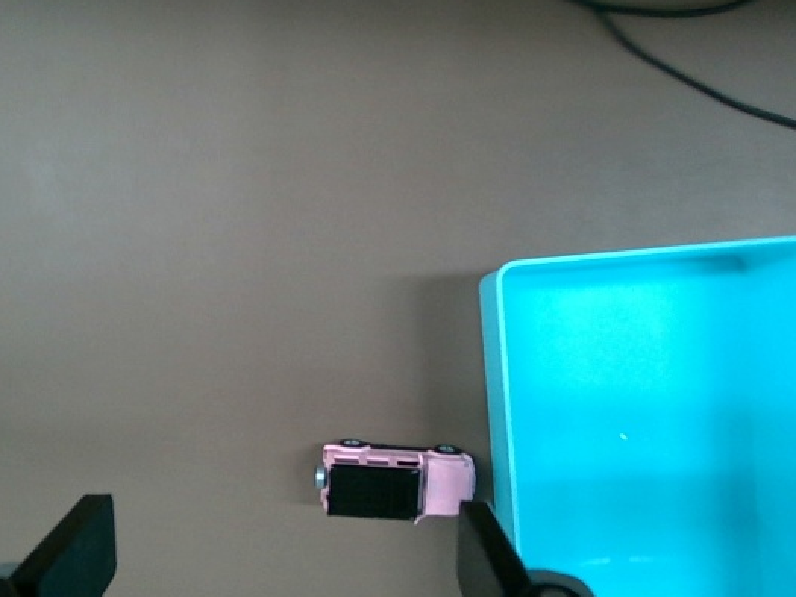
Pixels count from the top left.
Measured across, the pink jeep toy at <364, 481> comes to 54 millimetres.
The pink jeep toy at <364, 481> is at a depth of 460 millimetres.
Physically, the pink jeep toy at <364, 481> is about 129 millimetres in length.
